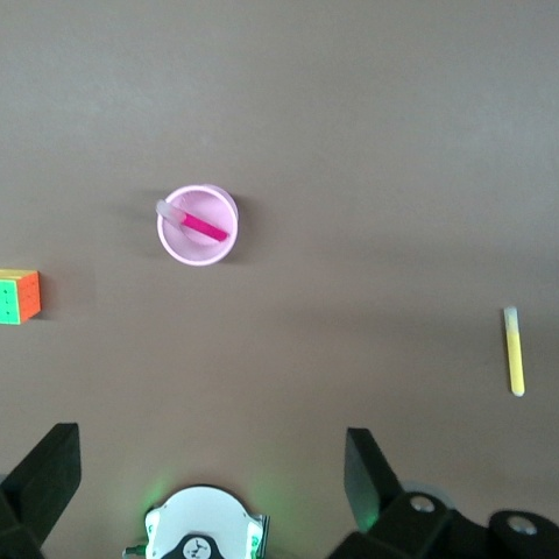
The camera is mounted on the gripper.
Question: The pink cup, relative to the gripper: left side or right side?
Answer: left

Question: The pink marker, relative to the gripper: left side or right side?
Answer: left

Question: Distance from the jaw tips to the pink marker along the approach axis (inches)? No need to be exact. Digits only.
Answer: 14

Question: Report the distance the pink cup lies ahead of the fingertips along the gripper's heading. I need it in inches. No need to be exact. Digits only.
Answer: 16

